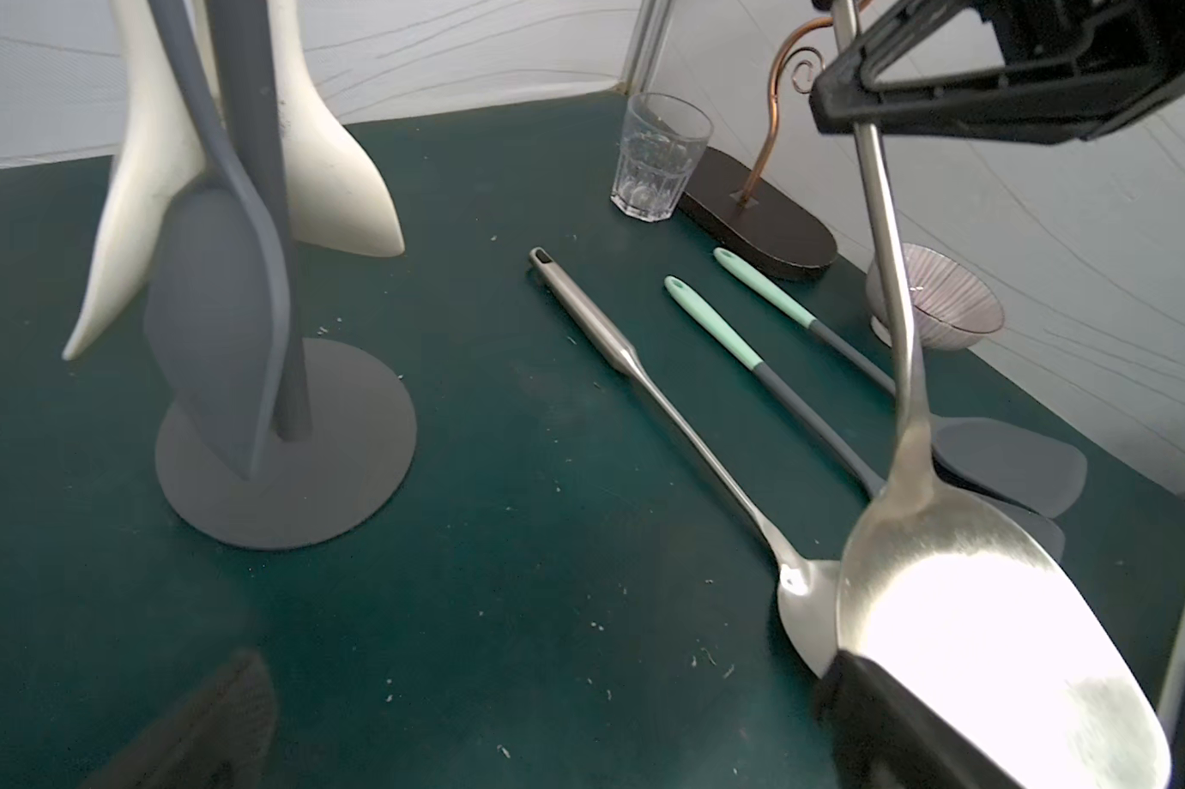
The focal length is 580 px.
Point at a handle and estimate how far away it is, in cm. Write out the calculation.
Location: (692, 304)
Opposite edges: (666, 277), (756, 366)
Size in pixels = sqrt((756 - 666)^2 + (366 - 277)^2) = 127 px
Actual size ≈ 10.4 cm
Depth = focal length * actual size / size in pixels = 580 * 10.4 / 127 = 47.5 cm
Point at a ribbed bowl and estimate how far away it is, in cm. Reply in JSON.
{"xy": [962, 292], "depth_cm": 51.5}
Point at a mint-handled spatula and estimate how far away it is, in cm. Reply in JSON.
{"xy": [1018, 464], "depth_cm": 41.1}
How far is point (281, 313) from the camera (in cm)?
18.9
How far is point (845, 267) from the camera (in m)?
0.592
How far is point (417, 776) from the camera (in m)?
0.244
